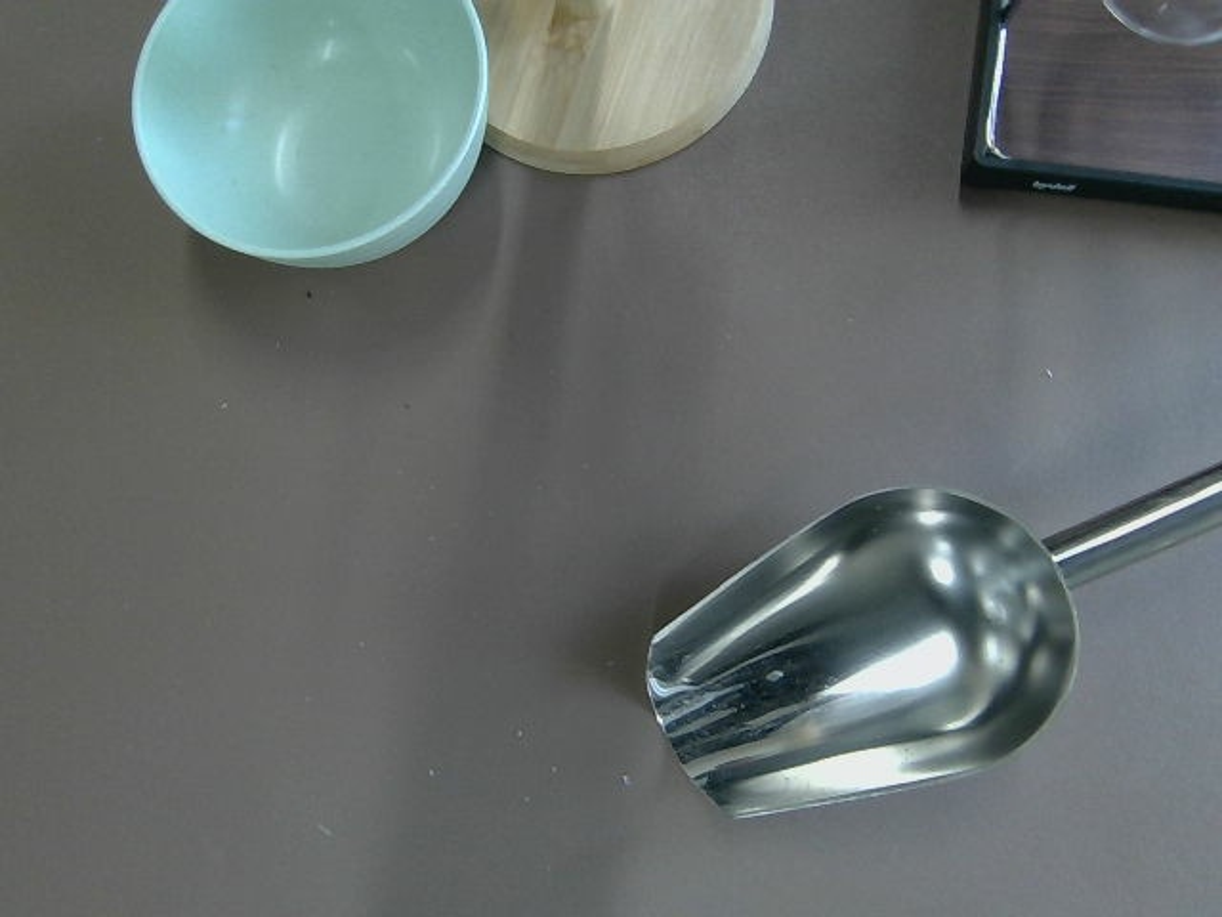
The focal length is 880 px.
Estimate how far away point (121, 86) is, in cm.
39.4
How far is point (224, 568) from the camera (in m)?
0.359
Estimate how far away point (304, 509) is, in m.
0.360
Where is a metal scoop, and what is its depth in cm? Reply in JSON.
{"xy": [860, 650], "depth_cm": 30.4}
